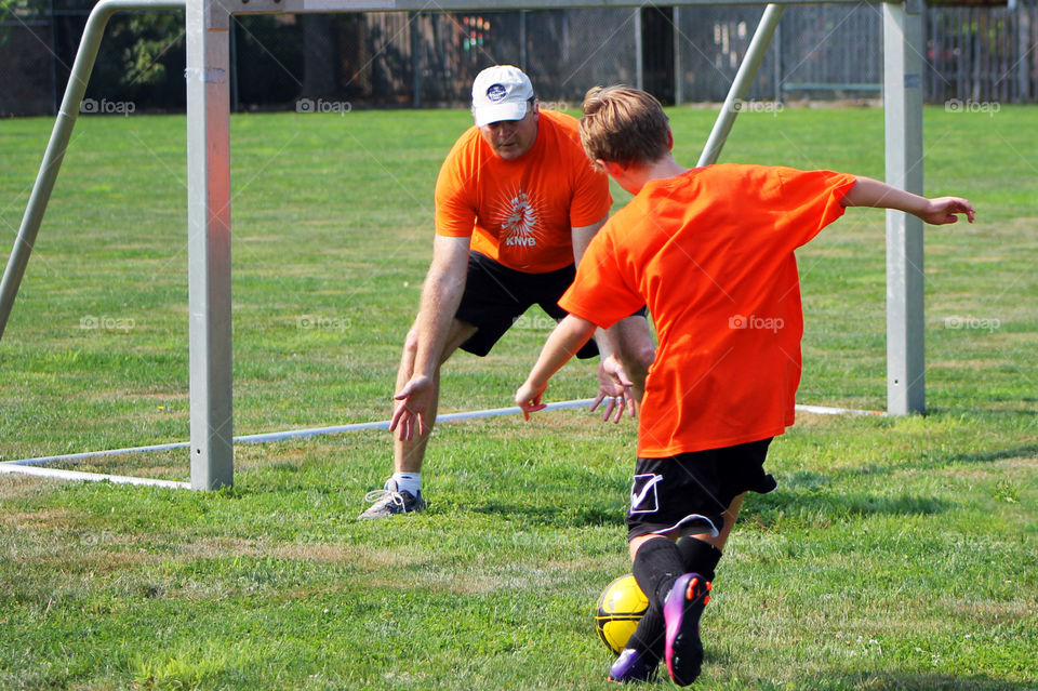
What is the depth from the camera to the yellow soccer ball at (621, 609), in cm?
814.1
